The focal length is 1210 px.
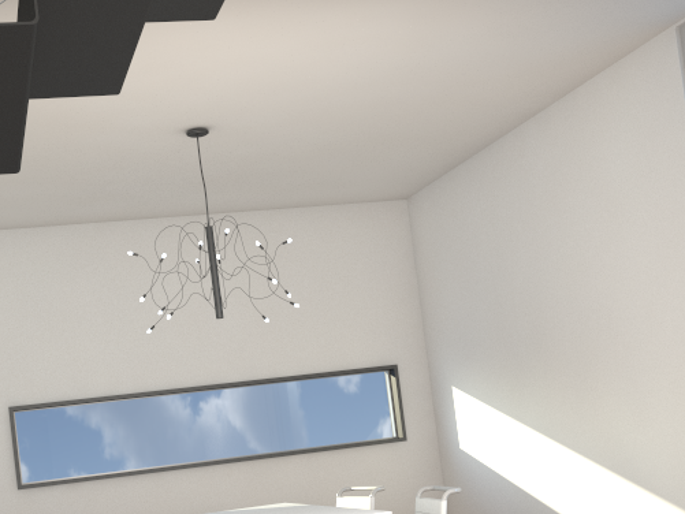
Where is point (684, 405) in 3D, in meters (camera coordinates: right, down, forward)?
(1.18, 0.51, 4.22)

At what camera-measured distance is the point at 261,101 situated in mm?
4387

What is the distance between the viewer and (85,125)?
436 cm

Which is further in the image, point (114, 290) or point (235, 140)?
point (114, 290)

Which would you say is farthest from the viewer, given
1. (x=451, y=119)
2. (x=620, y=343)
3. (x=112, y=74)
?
(x=451, y=119)

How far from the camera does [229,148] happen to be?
16.3 feet

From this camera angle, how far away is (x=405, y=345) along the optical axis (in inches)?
255

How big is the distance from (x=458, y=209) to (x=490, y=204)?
360mm

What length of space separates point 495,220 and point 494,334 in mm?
526

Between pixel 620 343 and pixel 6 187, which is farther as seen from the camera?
pixel 6 187

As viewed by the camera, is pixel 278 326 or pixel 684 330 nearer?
pixel 684 330

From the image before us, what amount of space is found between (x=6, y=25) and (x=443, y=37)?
7.57ft

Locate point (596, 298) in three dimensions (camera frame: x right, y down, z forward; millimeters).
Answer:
(980, 165, 4749)

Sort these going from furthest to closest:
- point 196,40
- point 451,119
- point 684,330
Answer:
point 451,119, point 684,330, point 196,40

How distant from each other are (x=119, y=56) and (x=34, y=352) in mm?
3617

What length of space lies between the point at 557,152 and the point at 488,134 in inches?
18.2

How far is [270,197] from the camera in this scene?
6.07 m

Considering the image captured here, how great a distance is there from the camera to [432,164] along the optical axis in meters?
5.82

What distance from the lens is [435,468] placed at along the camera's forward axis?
640cm

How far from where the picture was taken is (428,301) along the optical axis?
6.41 m

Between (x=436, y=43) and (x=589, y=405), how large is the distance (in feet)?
5.48

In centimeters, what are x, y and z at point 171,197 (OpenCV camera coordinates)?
(-81, -28, 576)

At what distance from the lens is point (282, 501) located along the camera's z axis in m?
6.12
